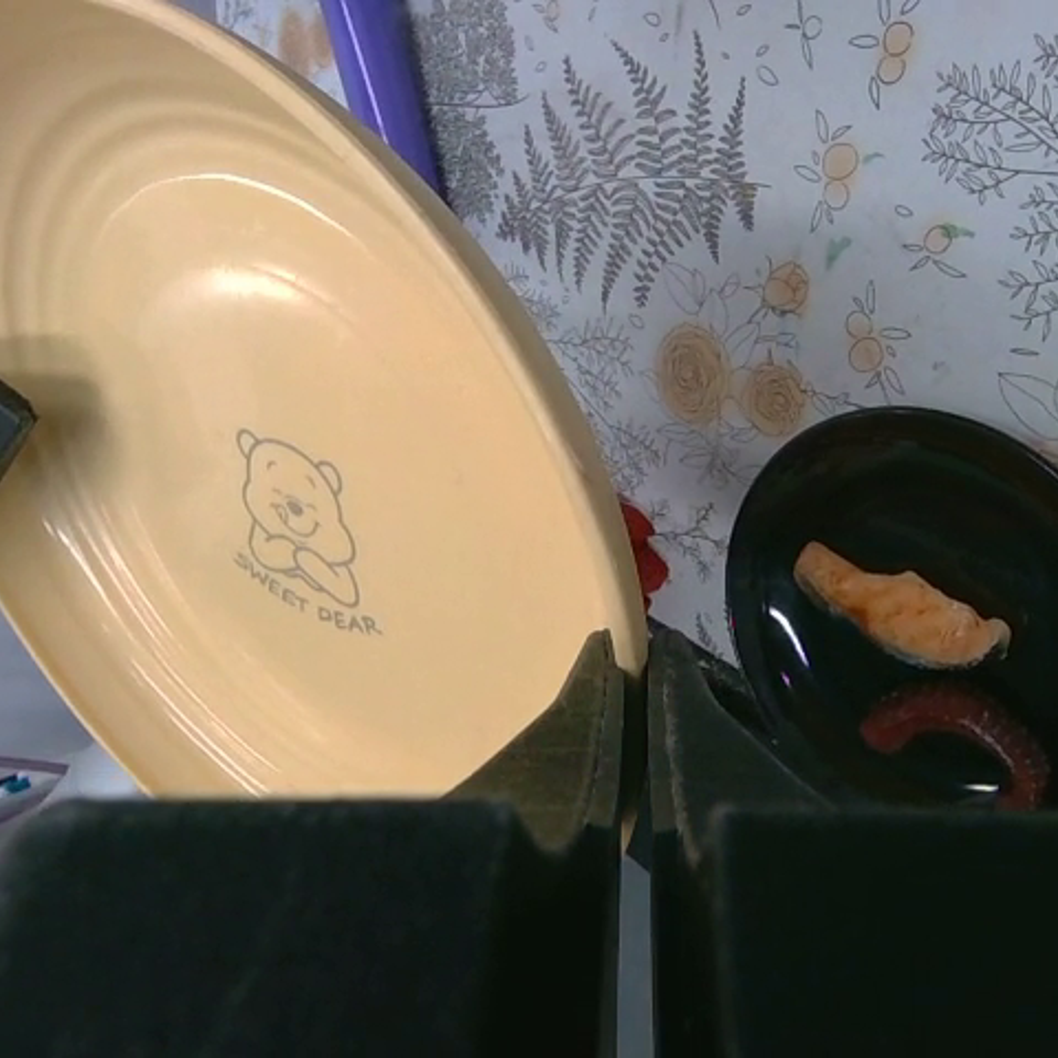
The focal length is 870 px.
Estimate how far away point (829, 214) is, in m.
0.28
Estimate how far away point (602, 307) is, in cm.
36.8
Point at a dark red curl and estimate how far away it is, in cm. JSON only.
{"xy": [962, 728], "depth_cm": 26.6}
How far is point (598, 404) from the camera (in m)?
0.38
